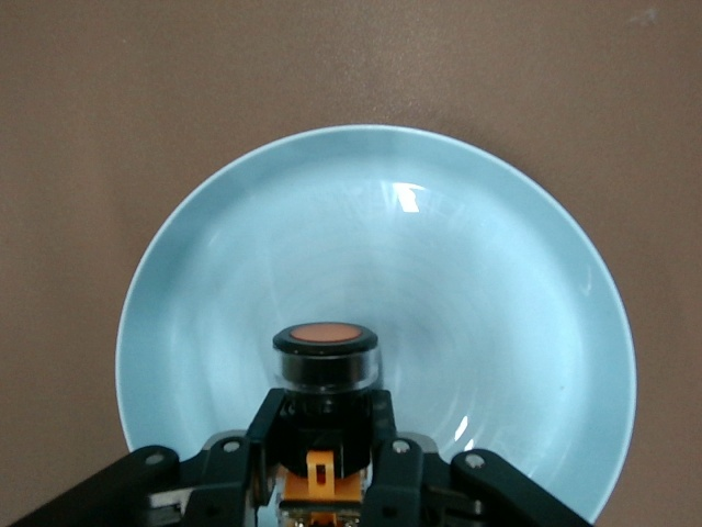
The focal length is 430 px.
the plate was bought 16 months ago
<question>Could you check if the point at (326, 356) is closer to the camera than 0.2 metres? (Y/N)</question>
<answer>Y</answer>
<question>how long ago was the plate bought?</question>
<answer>16 months ago</answer>
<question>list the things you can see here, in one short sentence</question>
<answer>there's a light blue plate, a brown surface, a black gripper with an orange part, and a black and clear cylindrical thing with a brownish-orange top.</answer>
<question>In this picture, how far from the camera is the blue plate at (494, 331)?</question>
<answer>0.16 metres</answer>
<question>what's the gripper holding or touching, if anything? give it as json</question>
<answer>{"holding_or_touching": "a small black and clear cylindrical object with a brownish-orange top"}</answer>
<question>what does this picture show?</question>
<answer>a black robot gripper is over a shiny light blue plate on a brown surface, with a small round black object with a brownish-orange top at its fingers.</answer>
